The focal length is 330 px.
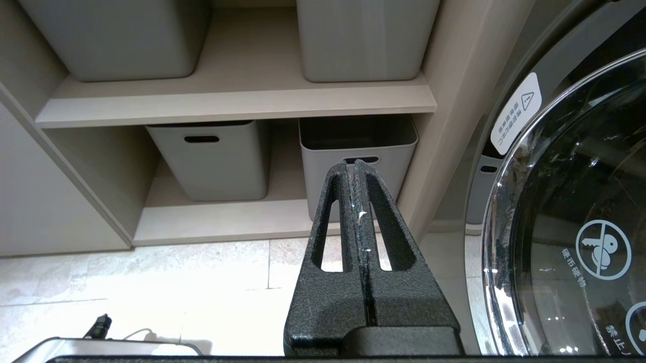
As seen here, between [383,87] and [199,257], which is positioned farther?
[199,257]

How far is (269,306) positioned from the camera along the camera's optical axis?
2.686 ft

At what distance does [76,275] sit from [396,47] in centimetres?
95.2

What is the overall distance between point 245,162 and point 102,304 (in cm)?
49.5

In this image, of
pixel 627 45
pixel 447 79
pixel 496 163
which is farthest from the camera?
pixel 447 79

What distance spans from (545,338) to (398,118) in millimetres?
523

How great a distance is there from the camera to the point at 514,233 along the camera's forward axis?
0.43 m

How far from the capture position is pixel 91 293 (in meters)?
0.81

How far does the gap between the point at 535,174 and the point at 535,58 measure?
127 millimetres

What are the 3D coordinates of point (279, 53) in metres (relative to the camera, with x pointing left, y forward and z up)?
(0.099, 0.712, 0.283)

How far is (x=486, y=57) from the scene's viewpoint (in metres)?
0.47

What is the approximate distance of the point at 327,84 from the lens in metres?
0.63

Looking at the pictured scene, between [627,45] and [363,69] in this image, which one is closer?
[627,45]

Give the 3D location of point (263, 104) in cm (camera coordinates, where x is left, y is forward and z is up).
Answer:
(11.2, 59.6, 14.2)

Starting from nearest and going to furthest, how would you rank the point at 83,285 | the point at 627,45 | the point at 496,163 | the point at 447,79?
the point at 627,45, the point at 496,163, the point at 447,79, the point at 83,285

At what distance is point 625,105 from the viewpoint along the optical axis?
274mm

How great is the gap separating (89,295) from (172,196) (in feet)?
1.04

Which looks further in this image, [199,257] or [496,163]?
[199,257]

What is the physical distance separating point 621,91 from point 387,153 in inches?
17.63

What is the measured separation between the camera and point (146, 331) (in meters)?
0.75

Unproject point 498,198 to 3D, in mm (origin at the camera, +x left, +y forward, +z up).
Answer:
(-225, 417, -22)

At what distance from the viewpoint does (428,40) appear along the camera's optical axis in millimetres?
603

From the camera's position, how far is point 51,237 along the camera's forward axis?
79.6 centimetres
